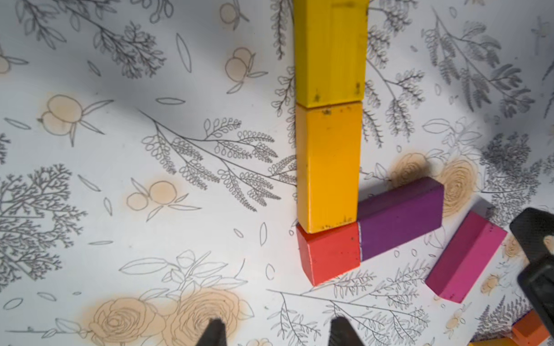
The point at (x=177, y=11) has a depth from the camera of 112mm.
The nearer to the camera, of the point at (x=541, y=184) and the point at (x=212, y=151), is the point at (x=212, y=151).
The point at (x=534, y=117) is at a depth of 207mm.
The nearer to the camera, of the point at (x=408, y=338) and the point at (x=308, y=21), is the point at (x=308, y=21).
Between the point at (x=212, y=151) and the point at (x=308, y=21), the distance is 65mm.
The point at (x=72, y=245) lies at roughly 131mm from the camera.
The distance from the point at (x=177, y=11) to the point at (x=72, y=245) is 101mm.
